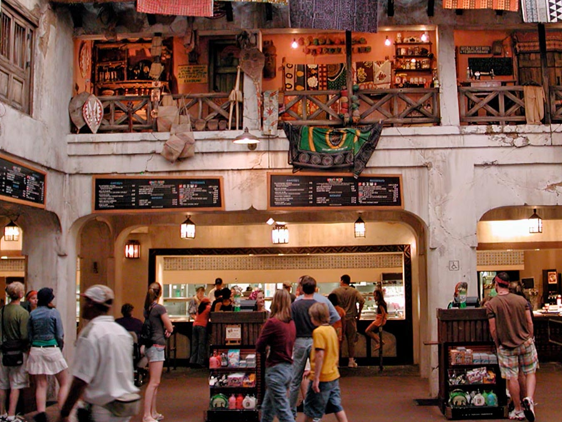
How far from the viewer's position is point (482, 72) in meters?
13.9

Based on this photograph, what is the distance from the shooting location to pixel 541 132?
10.9m

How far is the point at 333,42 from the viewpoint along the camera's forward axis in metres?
14.6

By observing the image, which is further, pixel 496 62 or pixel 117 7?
pixel 496 62

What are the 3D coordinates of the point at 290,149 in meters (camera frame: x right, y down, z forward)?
(0.14, -0.97, 11.01)

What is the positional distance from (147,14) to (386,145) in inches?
175

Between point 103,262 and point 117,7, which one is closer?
point 117,7

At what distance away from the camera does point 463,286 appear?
962cm

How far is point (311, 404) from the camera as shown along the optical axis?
7.37 metres

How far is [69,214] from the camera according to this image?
446 inches

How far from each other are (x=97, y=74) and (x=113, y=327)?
1061 cm

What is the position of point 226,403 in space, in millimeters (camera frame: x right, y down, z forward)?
(-717, 2532, 9191)

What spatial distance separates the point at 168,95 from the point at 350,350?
6311mm

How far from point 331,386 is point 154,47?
6.94 m

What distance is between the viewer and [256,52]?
11.4 m

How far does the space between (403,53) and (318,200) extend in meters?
5.12

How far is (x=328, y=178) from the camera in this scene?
10982 millimetres

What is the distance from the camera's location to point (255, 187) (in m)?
11.2

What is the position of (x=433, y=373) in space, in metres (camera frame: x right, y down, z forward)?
(2.35, 2.50, 10.65)

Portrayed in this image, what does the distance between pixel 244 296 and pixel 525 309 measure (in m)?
7.74

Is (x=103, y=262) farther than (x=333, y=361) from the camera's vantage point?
Yes

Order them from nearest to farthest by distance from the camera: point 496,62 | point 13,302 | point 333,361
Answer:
point 333,361 < point 13,302 < point 496,62

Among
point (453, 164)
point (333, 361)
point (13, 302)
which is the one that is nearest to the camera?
point (333, 361)
